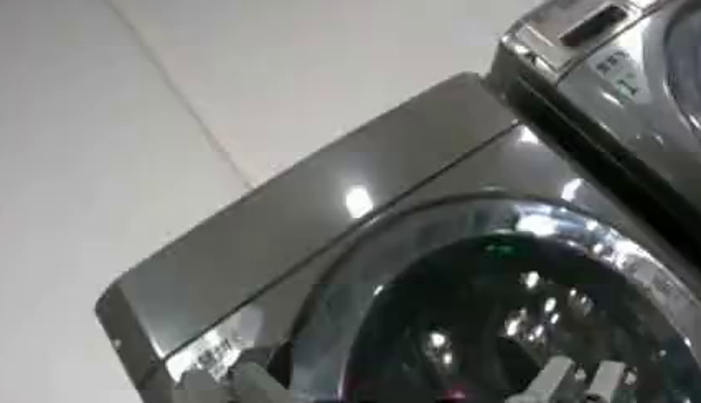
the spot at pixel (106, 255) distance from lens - 1.7 meters
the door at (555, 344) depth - 0.7 meters
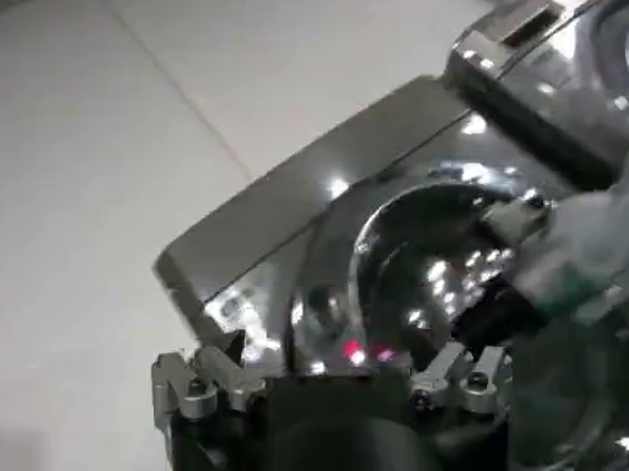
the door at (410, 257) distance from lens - 0.7 meters
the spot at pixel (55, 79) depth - 2.2 meters
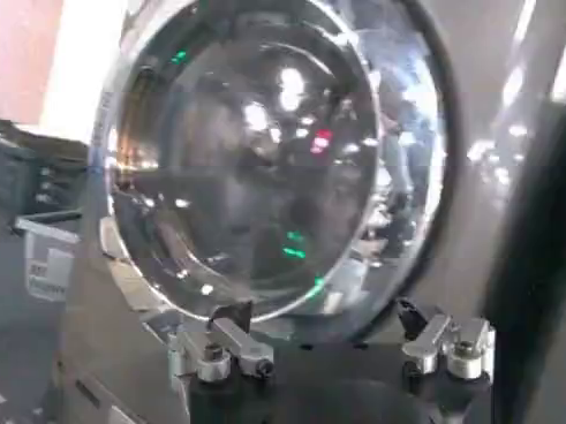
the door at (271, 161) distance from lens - 0.6 meters
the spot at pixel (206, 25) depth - 0.6 meters
